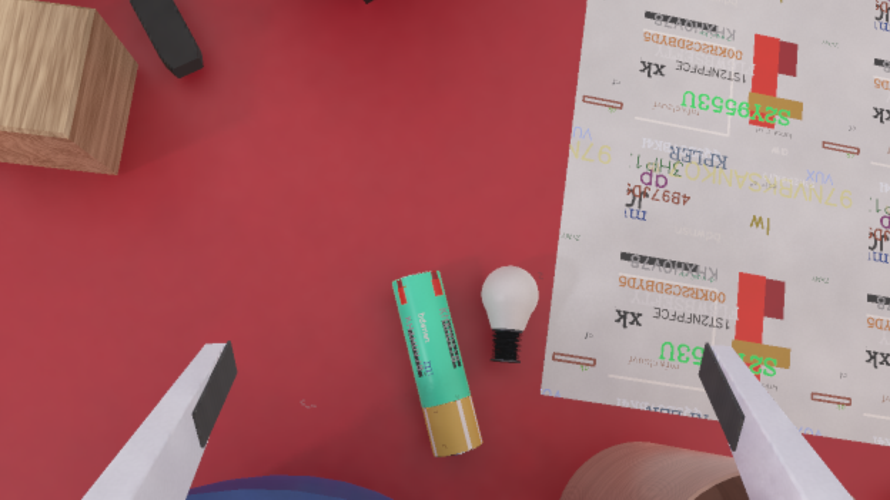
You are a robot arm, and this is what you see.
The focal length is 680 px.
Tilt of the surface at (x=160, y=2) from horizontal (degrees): 1 deg
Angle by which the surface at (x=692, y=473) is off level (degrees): 88 deg
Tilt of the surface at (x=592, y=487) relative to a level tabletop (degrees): 88 deg
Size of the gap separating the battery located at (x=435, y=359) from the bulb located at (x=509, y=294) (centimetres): 1 cm
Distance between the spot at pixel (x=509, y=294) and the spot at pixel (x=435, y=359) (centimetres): 4 cm
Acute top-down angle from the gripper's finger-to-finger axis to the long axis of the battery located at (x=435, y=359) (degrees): 75 deg
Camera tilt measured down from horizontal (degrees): 79 deg
